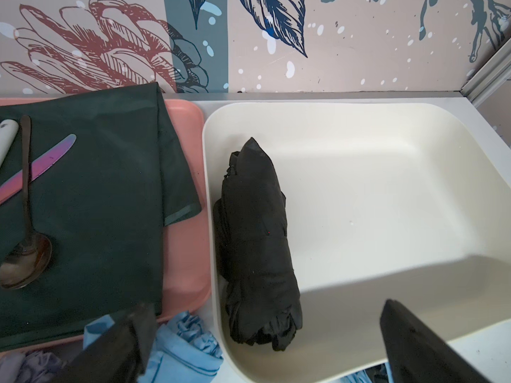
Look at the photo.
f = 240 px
Query: How far apart are the fingertips and the dark green cloth at (97, 189)?
A) 489 mm B) 257 mm
Result: B) 257 mm
Query: What translation, sideways and vertical only, points the jaws at the cream-white storage box at (338, 106)?
A) 92 mm right, then 22 mm up B) 92 mm left, then 22 mm down C) 92 mm right, then 22 mm down D) 92 mm left, then 22 mm up
Result: A) 92 mm right, then 22 mm up
Query: hey which is nearer the gripper tips, the iridescent knife at (41, 163) or the folded black umbrella at (256, 240)?
A) the folded black umbrella B) the iridescent knife
Result: A) the folded black umbrella
Query: Where is the pink tray at (186, 115) left-right relative to the gripper fingers, and how far?
A) 122 mm right B) 122 mm left
Result: B) 122 mm left
Query: What distance along the pointing axis separates the jaws from the cream-white storage box at (338, 106)?
A) 259 mm B) 54 mm C) 118 mm
Result: A) 259 mm
